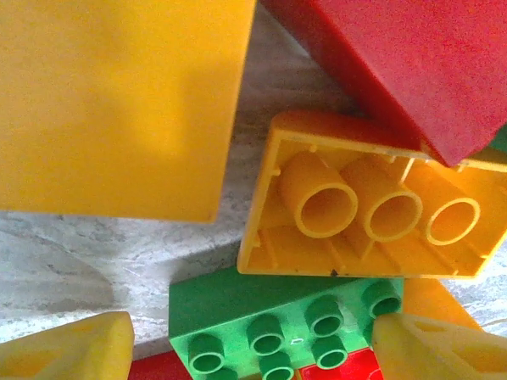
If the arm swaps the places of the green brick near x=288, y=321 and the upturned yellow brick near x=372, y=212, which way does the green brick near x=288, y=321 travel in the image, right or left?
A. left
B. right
B. right
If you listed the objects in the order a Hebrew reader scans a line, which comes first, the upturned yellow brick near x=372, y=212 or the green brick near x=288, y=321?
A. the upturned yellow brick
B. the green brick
A. the upturned yellow brick
